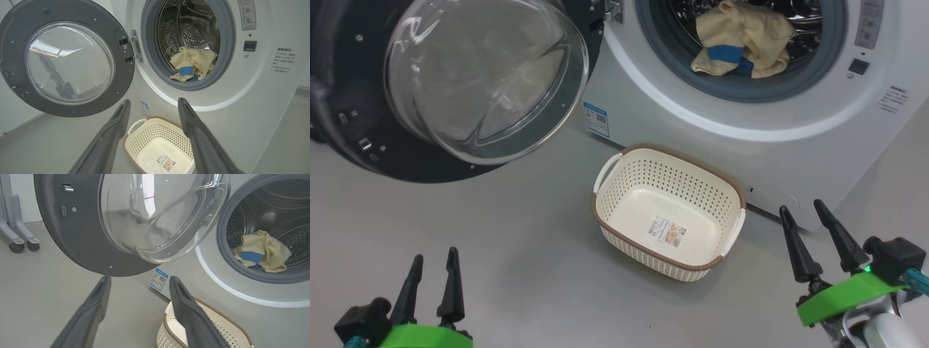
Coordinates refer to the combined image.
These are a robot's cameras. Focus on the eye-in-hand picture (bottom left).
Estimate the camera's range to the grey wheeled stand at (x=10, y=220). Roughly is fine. ~28 inches
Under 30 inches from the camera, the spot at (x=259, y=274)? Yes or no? yes
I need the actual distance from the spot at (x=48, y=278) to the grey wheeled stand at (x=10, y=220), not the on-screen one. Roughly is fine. ~17 inches
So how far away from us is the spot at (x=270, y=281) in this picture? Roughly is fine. ~20 inches
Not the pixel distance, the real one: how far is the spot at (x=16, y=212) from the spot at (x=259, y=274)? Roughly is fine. ~44 inches
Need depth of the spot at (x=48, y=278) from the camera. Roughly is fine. ~24 inches
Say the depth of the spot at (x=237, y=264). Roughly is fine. ~22 inches
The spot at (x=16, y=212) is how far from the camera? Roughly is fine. ~28 inches
